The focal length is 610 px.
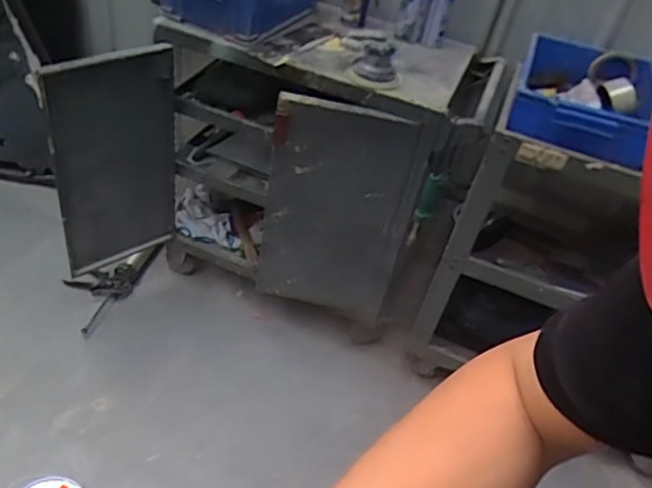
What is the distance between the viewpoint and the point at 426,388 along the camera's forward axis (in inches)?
68.19

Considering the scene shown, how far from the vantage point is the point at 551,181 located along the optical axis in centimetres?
150.4

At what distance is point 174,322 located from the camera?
1.721 m

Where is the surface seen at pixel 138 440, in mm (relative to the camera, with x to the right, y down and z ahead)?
(-458, 481, 1468)

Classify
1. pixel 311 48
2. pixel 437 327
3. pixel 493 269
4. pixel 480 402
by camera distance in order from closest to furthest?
pixel 480 402 < pixel 311 48 < pixel 493 269 < pixel 437 327

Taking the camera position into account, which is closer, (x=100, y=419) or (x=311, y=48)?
(x=311, y=48)

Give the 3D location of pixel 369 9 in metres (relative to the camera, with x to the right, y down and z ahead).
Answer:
(0.097, -0.521, 1.337)

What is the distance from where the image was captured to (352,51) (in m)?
1.215

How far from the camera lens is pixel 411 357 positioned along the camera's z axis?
174.2 cm

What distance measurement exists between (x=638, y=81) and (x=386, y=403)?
98.1cm

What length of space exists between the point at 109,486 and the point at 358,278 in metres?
0.750

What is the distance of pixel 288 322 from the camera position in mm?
1741

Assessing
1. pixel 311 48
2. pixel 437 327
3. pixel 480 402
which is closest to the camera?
pixel 480 402

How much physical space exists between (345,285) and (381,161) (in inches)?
14.21

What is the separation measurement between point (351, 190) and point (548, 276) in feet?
1.728

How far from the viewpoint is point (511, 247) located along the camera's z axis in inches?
57.50

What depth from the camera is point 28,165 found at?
7.240 ft

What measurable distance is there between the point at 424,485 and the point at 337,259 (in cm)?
109.9

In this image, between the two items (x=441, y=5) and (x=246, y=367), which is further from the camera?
(x=246, y=367)

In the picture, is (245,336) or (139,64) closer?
(139,64)

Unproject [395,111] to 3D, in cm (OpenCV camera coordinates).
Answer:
(14.0, -26.8, 123.0)

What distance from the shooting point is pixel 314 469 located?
1.518m

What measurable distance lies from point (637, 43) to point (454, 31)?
15.28 inches
